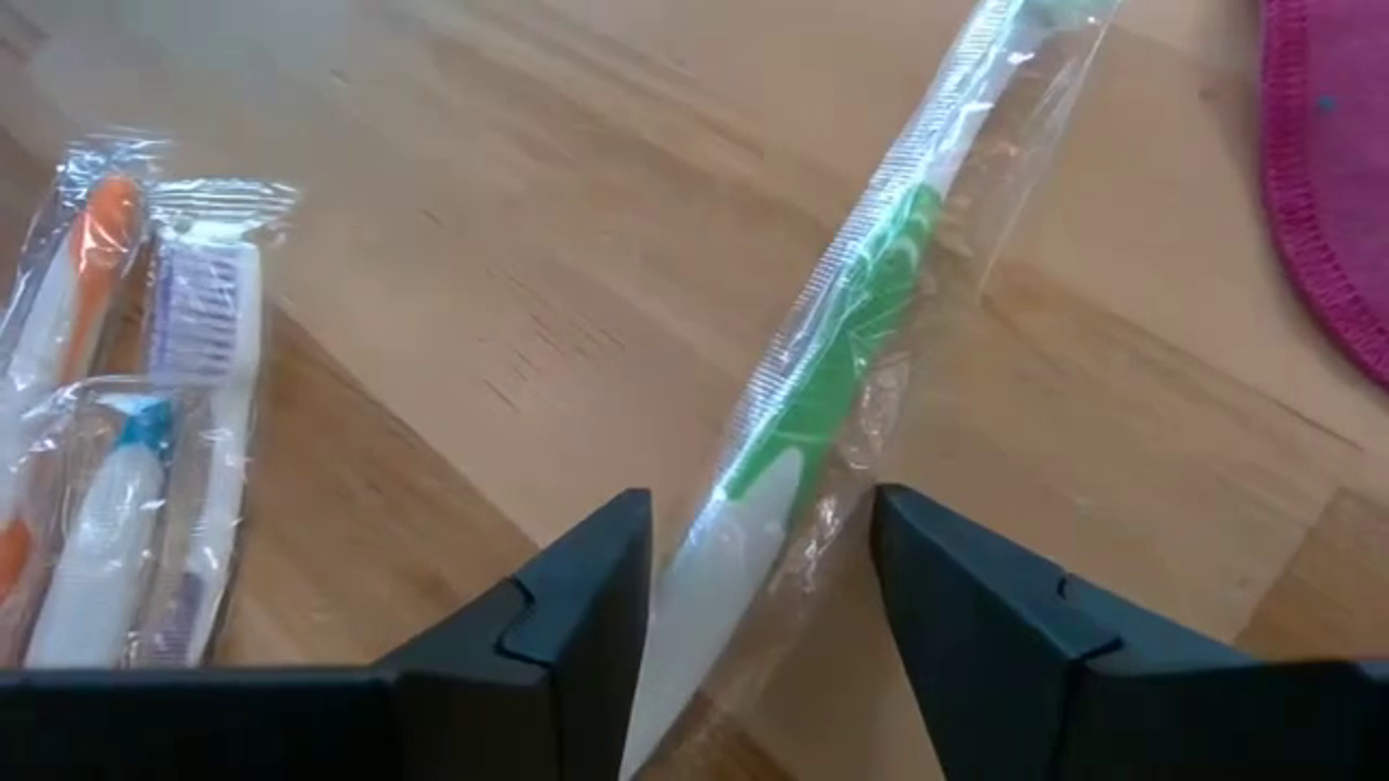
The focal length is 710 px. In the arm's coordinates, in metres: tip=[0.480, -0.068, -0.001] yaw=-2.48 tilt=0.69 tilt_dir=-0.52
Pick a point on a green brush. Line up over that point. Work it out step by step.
Green brush: at (858, 326)
Where the gripper would land: (777, 507)
Offset right in the picture ≈ 0.014 m
Offset up in the picture ≈ 0.029 m
Picture right, in the arm's axes = (cos(yaw), sin(yaw)) = (cos(-2.48), sin(-2.48)) = (-0.789, -0.614)
Picture up, in the arm's axes = (-sin(yaw), cos(yaw)) = (0.614, -0.789)
Move = offset right · picture right + offset up · picture up = 0.014 · (-0.789, -0.614) + 0.029 · (0.614, -0.789) = (0.007, -0.031) m
Goal = tip + move = (0.480, -0.068) + (0.007, -0.031) = (0.487, -0.099) m
Length of the move = √(0.007² + (-0.031)²) = 0.032 m
Lined up to begin with (within 0.02 m)? 0.032 ≥ 0.02, so no
